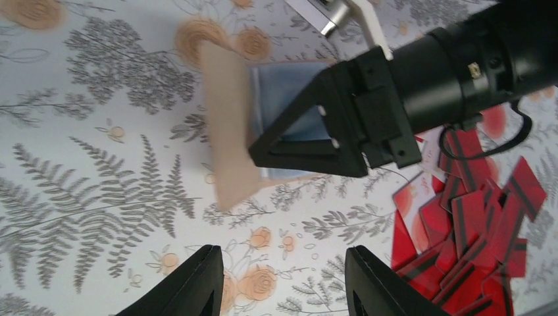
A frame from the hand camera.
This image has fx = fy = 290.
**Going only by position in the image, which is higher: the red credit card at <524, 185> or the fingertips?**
The red credit card at <524, 185>.

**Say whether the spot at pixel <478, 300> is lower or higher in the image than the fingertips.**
Lower.

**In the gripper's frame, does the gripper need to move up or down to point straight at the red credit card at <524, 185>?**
Down.

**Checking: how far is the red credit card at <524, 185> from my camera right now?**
39.2 cm.

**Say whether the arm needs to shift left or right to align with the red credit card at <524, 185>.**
Right.

